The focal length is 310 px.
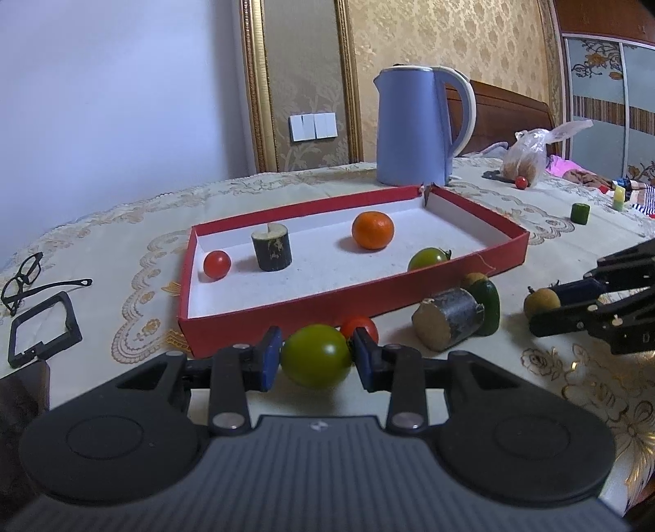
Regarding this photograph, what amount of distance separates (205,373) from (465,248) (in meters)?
0.289

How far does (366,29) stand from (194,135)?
79.6 centimetres

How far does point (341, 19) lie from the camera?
0.850 m

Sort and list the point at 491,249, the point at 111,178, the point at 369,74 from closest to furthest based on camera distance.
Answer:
the point at 491,249
the point at 111,178
the point at 369,74

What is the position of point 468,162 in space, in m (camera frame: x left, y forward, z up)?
(-0.429, 0.765, 0.276)

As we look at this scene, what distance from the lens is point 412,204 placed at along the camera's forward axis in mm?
406

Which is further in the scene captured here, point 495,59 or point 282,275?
point 495,59

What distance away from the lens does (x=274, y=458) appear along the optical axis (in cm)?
4.9

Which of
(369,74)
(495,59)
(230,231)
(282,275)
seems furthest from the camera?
(495,59)

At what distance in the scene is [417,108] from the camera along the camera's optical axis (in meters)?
0.472

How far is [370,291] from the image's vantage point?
201mm

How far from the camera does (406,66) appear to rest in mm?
448

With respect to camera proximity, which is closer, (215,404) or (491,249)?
(215,404)

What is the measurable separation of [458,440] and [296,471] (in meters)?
0.033

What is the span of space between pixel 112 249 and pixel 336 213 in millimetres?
337

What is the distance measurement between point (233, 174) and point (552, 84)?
2781mm

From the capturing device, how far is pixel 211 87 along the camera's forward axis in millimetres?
847

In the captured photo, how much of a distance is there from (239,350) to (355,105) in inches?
43.21

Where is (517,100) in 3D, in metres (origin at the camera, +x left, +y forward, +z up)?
(-1.299, 1.480, 1.035)

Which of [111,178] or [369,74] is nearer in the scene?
[111,178]

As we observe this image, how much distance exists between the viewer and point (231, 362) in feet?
0.292

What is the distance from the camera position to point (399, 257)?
0.296 m

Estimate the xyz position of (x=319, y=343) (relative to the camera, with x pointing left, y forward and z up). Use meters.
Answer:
(-0.001, 0.135, -0.038)
